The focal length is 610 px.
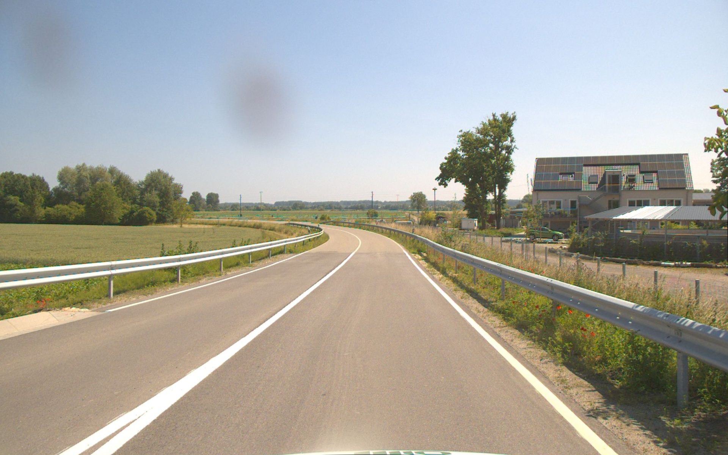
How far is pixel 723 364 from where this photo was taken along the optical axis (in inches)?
187

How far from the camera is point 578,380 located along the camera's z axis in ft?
21.0

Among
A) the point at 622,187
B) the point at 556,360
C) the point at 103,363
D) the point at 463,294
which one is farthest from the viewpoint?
the point at 622,187

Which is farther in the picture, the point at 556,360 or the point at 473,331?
the point at 473,331

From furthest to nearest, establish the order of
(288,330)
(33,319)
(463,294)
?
(463,294)
(33,319)
(288,330)

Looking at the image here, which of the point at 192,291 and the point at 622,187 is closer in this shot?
the point at 192,291

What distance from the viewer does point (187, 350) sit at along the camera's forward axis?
745cm

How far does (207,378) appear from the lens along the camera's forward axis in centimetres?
610

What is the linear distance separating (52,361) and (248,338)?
2.35 meters

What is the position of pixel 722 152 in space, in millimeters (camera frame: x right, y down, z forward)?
(3648, -701, 6343)

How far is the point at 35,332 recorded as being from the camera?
9.32 metres

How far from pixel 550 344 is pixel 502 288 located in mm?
5736

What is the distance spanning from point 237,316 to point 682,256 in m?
40.3

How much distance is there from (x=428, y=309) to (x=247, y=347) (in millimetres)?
4767

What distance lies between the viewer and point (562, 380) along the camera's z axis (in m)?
6.42

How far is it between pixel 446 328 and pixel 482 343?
117 cm

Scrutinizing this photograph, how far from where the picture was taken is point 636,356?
20.5 ft

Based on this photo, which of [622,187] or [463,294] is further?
[622,187]

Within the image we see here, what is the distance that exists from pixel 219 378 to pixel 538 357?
3.82 m

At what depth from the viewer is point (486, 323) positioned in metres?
9.96

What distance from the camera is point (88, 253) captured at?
165ft

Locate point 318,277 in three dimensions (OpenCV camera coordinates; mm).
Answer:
(-1506, 1512, 18029)

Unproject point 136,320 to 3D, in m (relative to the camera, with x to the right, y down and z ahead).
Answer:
(-3.87, 1.53, 10.15)
